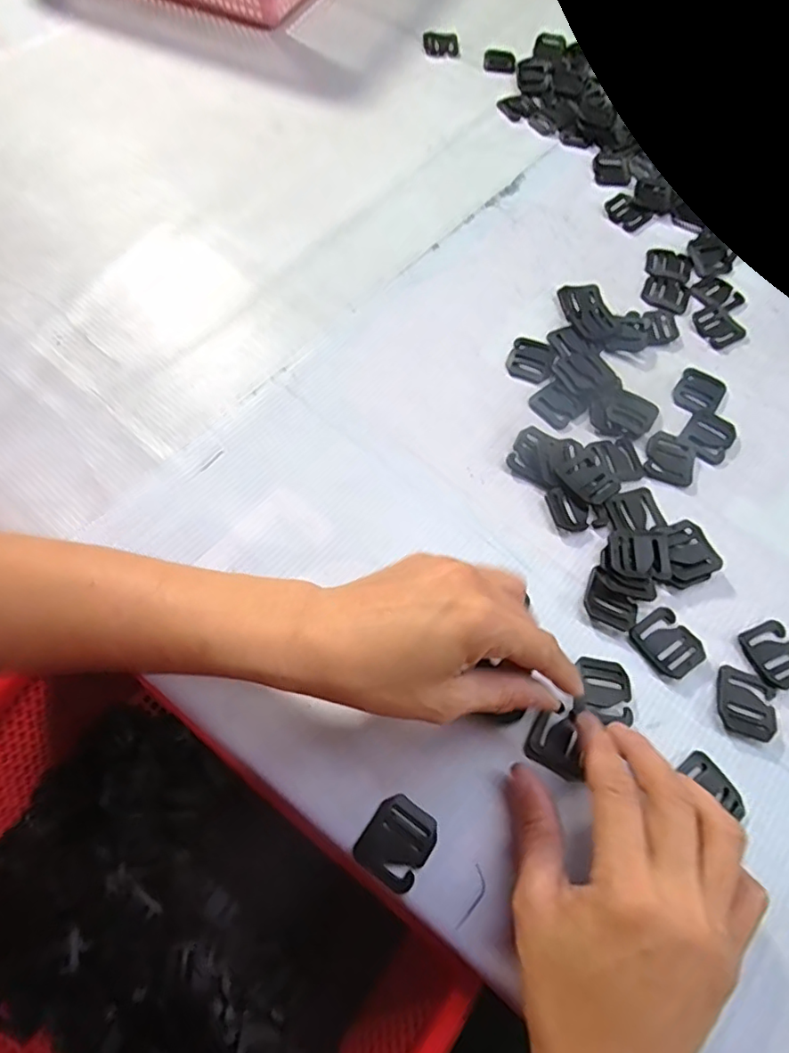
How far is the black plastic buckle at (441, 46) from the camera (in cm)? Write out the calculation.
Endpoints: (422, 44), (458, 44)
True size ≈ 3.7 cm
Size in the image = 458 - 422 = 36 px
Focal length ≈ 550 px
Depth = focal length · true size / size in the image = 550 · 3.7 / 36 = 56.5 cm
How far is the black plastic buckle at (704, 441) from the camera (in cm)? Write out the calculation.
Endpoints: (688, 421), (731, 448)
True size ≈ 3.4 cm
Size in the image = √((731 - 688)² + (448 - 421)²) = 51 px
Depth = focal length · true size / size in the image = 550 · 3.4 / 51 = 36.7 cm
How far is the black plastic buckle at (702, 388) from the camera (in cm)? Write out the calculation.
Endpoints: (676, 383), (720, 406)
True size ≈ 3.5 cm
Size in the image = √((720 - 676)² + (406 - 383)²) = 50 px
Depth = focal length · true size / size in the image = 550 · 3.5 / 50 = 38.5 cm
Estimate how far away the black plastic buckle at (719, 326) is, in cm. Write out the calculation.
Endpoints: (698, 310), (734, 344)
True size ≈ 3.7 cm
Size in the image = √((734 - 698)² + (344 - 310)²) = 50 px
Depth = focal length · true size / size in the image = 550 · 3.7 / 50 = 40.7 cm
